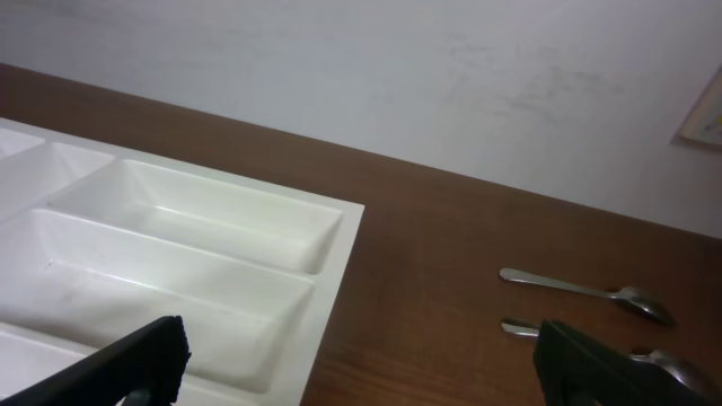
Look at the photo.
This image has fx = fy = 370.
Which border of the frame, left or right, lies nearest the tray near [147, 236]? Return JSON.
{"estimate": "left"}
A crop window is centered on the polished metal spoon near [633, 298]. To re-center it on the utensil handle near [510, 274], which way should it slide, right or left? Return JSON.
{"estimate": "left"}
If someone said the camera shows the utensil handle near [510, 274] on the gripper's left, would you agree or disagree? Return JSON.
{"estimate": "disagree"}
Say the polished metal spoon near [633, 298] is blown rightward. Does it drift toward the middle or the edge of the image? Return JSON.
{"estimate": "the edge"}
